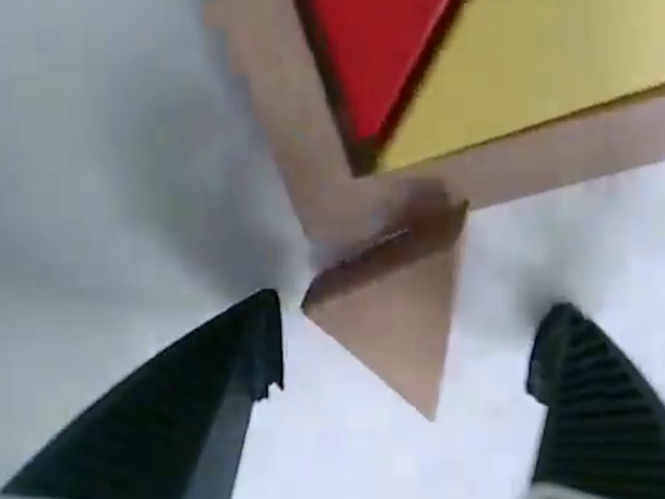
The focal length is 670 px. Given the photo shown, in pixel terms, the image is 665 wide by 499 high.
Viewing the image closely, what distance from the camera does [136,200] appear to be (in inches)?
4.29

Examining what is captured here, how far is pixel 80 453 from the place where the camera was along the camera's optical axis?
0.287 feet

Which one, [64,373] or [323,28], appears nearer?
[323,28]

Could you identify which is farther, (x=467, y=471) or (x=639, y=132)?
(x=467, y=471)

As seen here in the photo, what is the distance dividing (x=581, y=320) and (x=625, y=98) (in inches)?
1.58

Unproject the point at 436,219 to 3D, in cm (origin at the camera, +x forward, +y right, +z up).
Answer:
(10.1, 1.6, 0.5)

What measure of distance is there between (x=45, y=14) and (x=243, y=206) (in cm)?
4.1

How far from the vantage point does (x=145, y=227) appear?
0.366ft

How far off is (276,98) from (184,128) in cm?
1.8

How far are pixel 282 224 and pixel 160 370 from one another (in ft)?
0.10

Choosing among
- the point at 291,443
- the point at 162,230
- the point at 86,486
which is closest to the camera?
the point at 86,486

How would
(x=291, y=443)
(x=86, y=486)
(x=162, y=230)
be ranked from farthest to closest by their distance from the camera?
(x=291, y=443)
(x=162, y=230)
(x=86, y=486)

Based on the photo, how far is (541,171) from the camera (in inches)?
3.78

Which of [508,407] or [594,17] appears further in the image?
[508,407]

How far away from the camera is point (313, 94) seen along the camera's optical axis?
92 millimetres

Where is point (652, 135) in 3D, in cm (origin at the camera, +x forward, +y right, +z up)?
(9.3, 4.4, 1.6)

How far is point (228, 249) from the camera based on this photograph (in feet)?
0.37

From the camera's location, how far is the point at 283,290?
118mm

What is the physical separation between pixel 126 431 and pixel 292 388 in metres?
0.04

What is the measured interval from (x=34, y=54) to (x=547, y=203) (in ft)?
0.27

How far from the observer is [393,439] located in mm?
136

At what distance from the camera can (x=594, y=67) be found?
0.09m

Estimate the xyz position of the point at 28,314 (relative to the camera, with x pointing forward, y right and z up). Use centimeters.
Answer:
(12.1, -5.5, -1.2)
